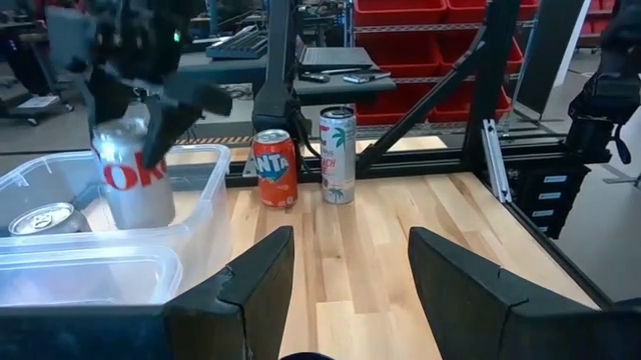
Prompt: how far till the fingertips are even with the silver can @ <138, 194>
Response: The silver can @ <138, 194> is 20.7 cm ahead.

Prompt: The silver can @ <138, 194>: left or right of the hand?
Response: Looks like left.

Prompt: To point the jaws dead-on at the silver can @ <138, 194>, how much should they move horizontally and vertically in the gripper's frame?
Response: Move the gripper 19.9 cm left and 6.8 cm down.

